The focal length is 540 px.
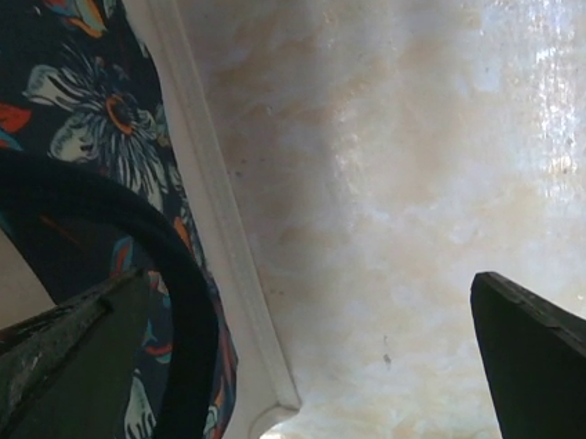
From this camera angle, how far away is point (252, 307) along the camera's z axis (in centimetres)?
32.9

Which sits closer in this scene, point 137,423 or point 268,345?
point 137,423

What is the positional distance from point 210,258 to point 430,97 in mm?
147

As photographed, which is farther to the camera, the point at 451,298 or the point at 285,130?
the point at 451,298

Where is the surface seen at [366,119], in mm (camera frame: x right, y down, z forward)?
(36, -49, 262)

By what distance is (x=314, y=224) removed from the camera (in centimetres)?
29.5

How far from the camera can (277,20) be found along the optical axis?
0.819 ft

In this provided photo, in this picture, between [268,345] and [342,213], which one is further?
[268,345]

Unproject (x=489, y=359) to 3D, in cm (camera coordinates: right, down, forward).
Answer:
(4.9, 3.5, 13.3)

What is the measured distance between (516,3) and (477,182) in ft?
0.28

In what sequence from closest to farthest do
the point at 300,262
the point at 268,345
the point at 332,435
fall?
the point at 300,262 → the point at 268,345 → the point at 332,435

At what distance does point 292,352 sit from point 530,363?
0.799ft

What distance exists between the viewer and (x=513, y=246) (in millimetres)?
274

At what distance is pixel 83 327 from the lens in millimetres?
109

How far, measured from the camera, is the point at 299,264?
30.8 centimetres

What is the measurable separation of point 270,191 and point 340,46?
0.280ft

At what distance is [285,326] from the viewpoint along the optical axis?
331 mm

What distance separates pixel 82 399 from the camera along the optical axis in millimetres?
109

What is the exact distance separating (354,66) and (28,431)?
20.6 centimetres

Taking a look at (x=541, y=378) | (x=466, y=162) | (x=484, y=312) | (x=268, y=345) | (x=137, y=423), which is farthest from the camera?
(x=268, y=345)

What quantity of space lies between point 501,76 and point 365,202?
0.09 meters

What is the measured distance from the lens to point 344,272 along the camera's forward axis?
30.4 cm

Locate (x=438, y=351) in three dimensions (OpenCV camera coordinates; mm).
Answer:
(85, 77, 315)
